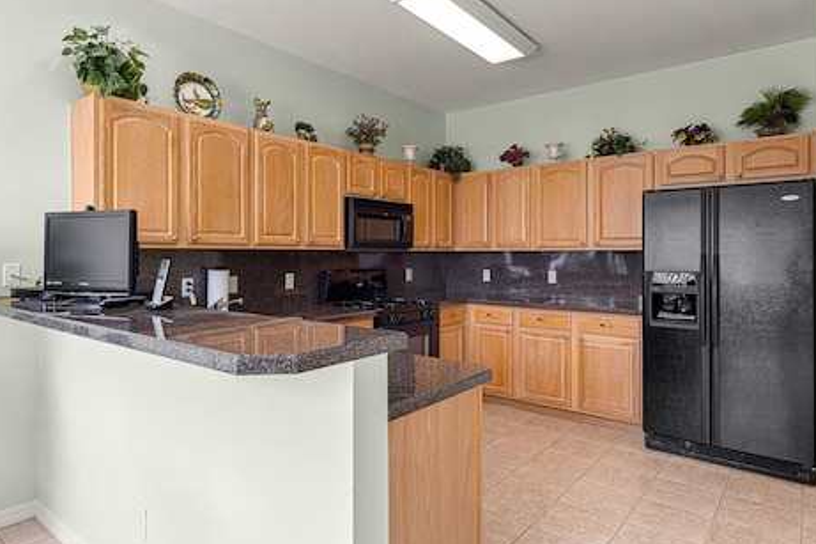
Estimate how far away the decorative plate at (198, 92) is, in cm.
316.0
